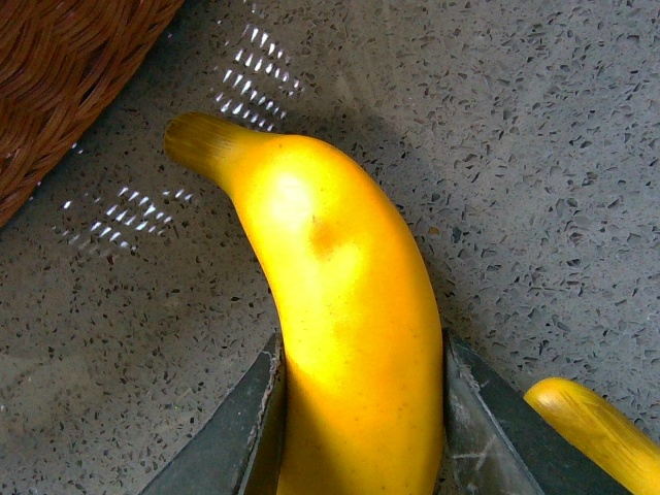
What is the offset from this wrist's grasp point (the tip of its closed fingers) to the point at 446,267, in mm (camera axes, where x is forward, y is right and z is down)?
(19, 26, -18)

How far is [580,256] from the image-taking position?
0.111 metres

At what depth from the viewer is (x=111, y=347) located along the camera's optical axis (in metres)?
0.143

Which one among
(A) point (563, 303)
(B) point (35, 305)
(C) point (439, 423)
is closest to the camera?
(C) point (439, 423)

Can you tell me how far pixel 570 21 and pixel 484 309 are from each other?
8.8cm

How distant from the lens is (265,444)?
0.074 m

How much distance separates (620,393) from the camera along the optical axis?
4.13 inches

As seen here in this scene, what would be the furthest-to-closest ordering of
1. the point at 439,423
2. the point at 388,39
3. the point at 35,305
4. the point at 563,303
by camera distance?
the point at 35,305 → the point at 388,39 → the point at 563,303 → the point at 439,423

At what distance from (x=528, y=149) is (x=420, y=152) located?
31 mm

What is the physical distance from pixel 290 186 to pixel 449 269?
2.15 inches

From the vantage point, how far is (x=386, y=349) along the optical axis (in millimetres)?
83

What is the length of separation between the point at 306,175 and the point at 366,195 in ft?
0.047

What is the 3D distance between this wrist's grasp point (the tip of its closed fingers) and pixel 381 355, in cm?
1.8

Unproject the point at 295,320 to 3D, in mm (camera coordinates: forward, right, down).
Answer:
(89, -8, 15)

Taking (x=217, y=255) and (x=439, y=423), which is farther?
(x=217, y=255)

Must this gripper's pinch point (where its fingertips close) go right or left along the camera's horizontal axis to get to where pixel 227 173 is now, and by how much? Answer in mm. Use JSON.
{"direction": "left", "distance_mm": 35}

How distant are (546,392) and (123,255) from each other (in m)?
0.139

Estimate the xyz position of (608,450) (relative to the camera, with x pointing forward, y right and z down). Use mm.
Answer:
(91, 62, 44)

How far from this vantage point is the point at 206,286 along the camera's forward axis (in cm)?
13.7

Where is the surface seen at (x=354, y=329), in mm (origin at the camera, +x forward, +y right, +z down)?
(84, 5, 16)

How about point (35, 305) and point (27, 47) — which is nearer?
point (27, 47)

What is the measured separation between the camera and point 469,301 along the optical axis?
11.7cm

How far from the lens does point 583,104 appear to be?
11.5cm

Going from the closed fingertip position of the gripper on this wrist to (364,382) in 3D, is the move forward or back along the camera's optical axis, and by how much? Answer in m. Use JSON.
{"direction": "back", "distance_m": 0.019}

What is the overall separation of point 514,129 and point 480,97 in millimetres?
14

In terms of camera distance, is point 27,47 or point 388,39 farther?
point 388,39

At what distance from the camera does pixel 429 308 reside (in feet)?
0.296
